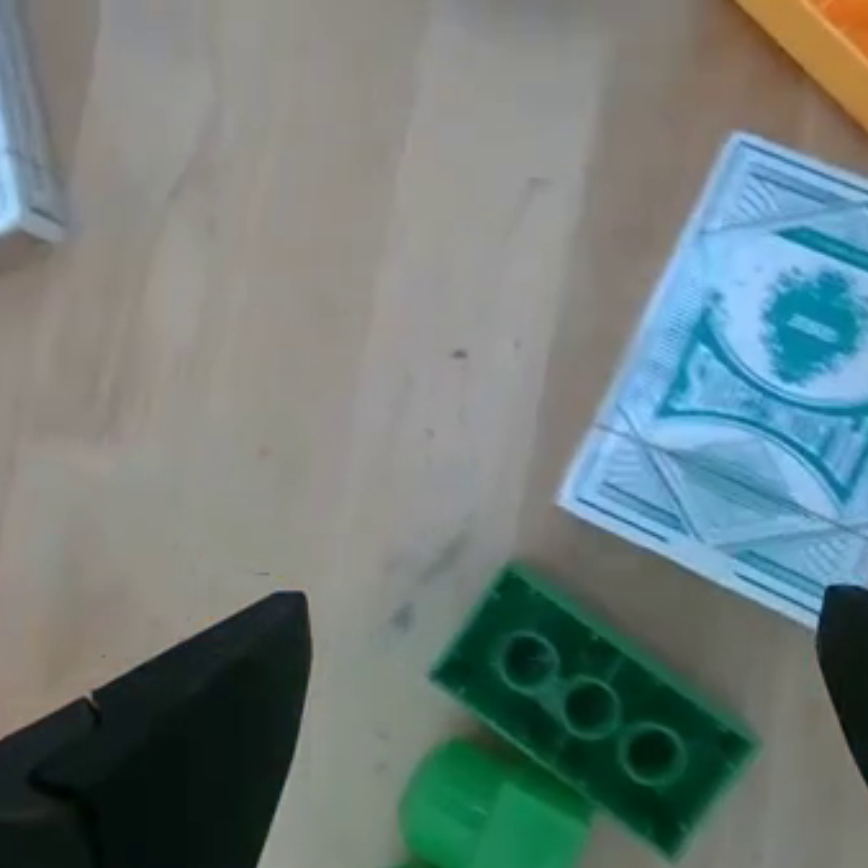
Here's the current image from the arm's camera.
Find the depth of the teal-and-white patterned playing card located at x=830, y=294.
approx. 173 mm
Distance of the green block located at x=573, y=694 from the gripper fingertips?
approx. 74 mm
Horizontal and vertical move so the jaws point at the teal-and-white patterned playing card?
right by 63 mm and up by 31 mm
